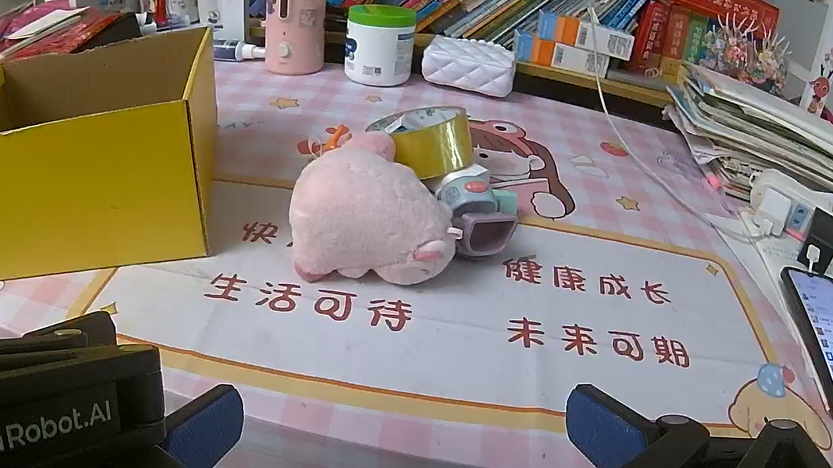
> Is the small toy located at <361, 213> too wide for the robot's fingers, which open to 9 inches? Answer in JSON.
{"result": false}
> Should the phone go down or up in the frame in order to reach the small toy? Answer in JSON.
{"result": "up"}
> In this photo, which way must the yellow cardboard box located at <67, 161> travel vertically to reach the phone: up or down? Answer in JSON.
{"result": "down"}
